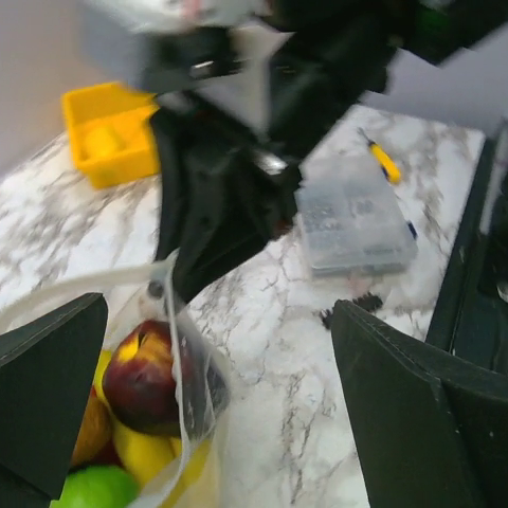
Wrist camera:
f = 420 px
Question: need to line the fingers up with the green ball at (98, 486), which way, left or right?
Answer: left

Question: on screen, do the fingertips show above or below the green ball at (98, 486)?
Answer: above

